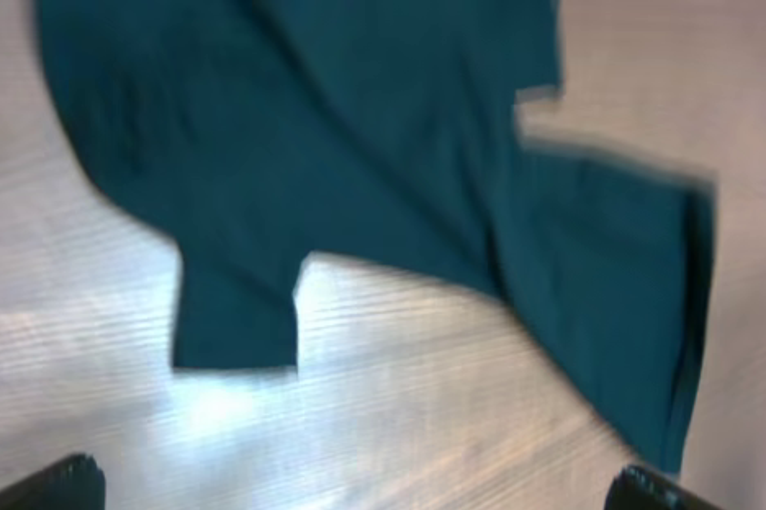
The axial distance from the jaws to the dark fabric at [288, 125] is 35 cm.
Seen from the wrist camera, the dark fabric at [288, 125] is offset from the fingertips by 5 cm to the left.
